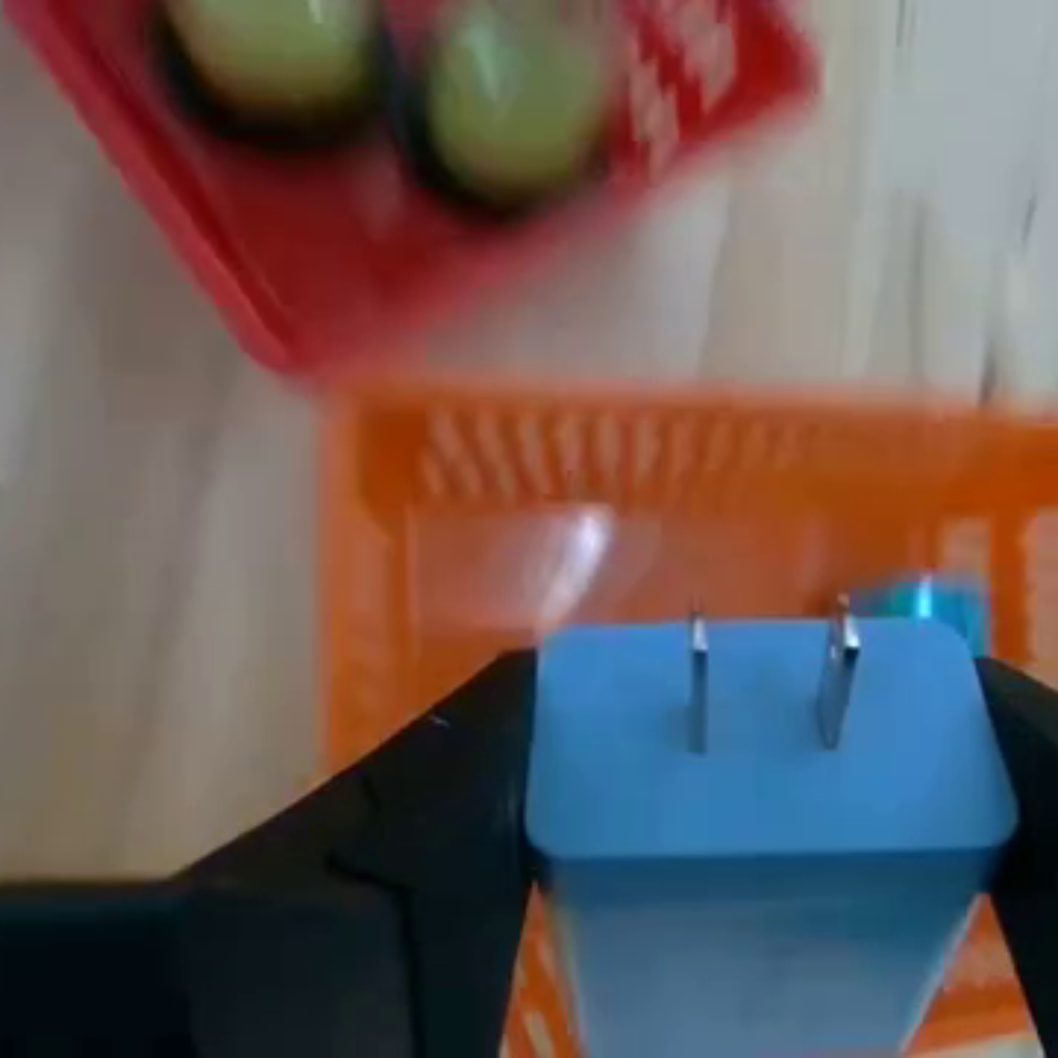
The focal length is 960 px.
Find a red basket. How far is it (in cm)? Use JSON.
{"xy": [330, 254], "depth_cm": 19.6}
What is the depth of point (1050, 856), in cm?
8.2
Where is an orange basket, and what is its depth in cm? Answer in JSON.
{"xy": [533, 509], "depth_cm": 20.3}
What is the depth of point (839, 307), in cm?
23.6
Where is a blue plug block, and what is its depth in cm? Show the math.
Pixel: (768, 865)
Endpoints: (533, 845), (1012, 830)
Size in the image = √((1012 - 533)² + (845 - 830)²) = 479 px
Real size ≈ 4.1 cm
Distance from the camera = focal length × real size / size in the image = 960 × 4.1 / 479 = 8.2 cm
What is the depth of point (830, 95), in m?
0.24
